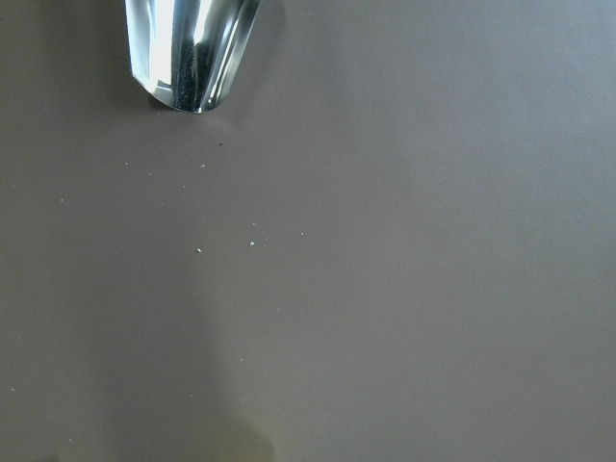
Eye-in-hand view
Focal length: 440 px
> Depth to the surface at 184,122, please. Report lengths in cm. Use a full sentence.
The distance from the camera to the surface at 184,122 is 32.9 centimetres.
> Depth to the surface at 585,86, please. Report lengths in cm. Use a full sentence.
In camera coordinates, the surface at 585,86 has a depth of 33.8 centimetres.
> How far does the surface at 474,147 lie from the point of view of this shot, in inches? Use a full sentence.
The estimated depth of the surface at 474,147 from the camera is 13.2 inches.
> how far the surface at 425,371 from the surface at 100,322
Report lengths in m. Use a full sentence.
The Euclidean distance from the surface at 425,371 to the surface at 100,322 measures 0.246 metres.
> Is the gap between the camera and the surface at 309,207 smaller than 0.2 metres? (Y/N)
N.
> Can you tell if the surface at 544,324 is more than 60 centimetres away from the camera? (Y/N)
N.
